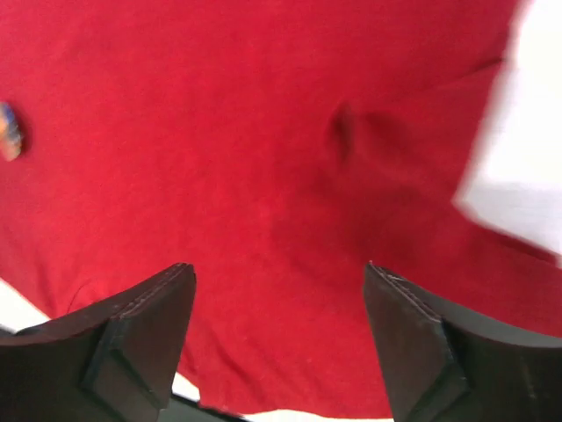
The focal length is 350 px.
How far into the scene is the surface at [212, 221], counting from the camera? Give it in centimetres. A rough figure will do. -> That's 23 centimetres.
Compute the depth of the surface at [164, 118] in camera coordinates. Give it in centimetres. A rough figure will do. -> Roughly 22 centimetres from the viewpoint.
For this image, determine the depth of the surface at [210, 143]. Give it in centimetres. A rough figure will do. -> Its depth is about 21 centimetres.
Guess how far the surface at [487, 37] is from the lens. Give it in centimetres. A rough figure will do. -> Looks like 14 centimetres.
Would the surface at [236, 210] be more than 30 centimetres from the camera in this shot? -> Nope
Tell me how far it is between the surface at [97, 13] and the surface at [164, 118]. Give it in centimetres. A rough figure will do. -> Best guess: 8 centimetres.
